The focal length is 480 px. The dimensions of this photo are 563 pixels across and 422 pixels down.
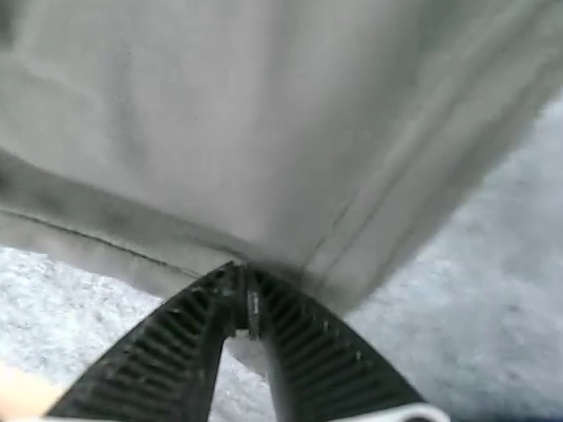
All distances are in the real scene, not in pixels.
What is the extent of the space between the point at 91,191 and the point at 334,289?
79 millimetres

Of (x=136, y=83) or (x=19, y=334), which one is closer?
(x=136, y=83)

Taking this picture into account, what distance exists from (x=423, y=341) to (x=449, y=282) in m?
0.026

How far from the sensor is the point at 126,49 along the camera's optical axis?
0.384 feet

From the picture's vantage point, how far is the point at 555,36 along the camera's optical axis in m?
0.103

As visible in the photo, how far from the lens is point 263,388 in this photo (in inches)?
7.09

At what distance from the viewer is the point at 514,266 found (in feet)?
0.453

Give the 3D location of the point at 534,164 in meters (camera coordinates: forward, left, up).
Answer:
(0.119, -0.062, 0.011)

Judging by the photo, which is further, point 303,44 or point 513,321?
point 513,321

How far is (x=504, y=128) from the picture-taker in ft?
0.372

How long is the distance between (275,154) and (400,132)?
0.032 meters

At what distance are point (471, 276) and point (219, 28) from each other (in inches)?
3.88

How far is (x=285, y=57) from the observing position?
0.362 ft

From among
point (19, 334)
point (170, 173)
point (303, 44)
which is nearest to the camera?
point (303, 44)

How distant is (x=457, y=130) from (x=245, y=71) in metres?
0.053

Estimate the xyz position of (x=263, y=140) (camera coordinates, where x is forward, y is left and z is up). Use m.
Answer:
(0.122, 0.005, 0.018)

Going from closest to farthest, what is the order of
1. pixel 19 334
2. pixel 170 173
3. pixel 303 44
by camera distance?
1. pixel 303 44
2. pixel 170 173
3. pixel 19 334

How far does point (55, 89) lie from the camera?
12.7 centimetres

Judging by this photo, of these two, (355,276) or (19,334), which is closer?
(355,276)

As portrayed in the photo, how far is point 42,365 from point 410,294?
0.150 meters

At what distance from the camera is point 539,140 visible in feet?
0.377

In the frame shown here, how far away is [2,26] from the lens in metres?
0.119

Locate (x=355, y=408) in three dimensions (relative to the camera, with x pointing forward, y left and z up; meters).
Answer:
(0.084, -0.013, -0.035)
